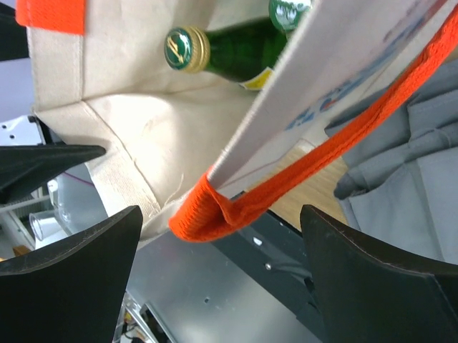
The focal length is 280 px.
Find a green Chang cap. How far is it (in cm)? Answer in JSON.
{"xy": [187, 44], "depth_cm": 17.1}
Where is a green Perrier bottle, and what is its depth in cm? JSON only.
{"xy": [242, 51], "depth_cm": 20.6}
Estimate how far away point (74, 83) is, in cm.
19.0
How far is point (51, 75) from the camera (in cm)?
17.9
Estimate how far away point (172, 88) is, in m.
0.248
